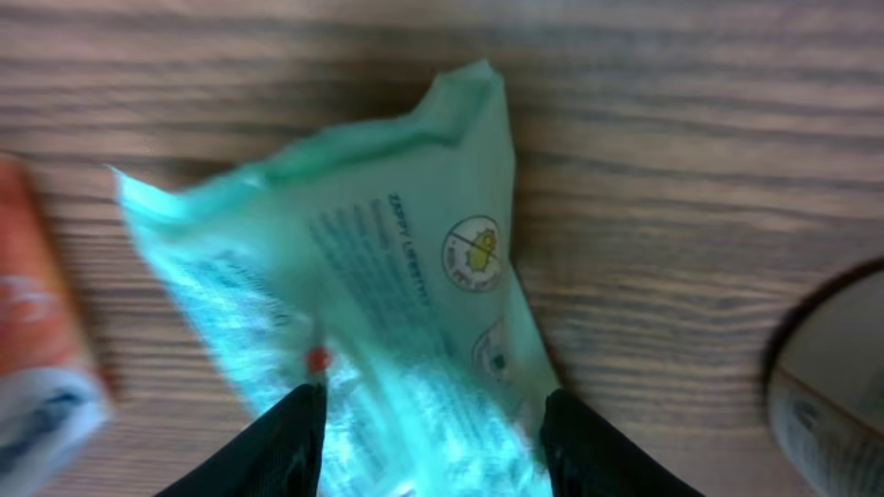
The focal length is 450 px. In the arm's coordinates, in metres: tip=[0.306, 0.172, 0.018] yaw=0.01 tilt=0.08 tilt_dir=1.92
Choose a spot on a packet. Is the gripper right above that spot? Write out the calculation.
Packet: pixel (53, 394)
Where the gripper would land: (440, 349)
Gap right in the picture ≈ -0.095 m
Gap up in the picture ≈ -0.007 m
Picture right, in the arm's axes = (cos(yaw), sin(yaw)) = (cos(0.01), sin(0.01)) = (1.000, 0.010)
Picture up, in the arm's axes = (-sin(yaw), cos(yaw)) = (-0.010, 1.000)
Move = gap right × picture right + gap up × picture up = -0.095 × (1.000, 0.010) + (-0.007) × (-0.010, 1.000) = (-0.095, -0.008) m
Goal = tip + move = (0.306, 0.172) + (-0.095, -0.008) = (0.211, 0.164) m
Distance to move = √((-0.095)² + (-0.008)²) = 0.095 m
Lined up (within 0.02 m)? 0.095 ≥ 0.02, so no
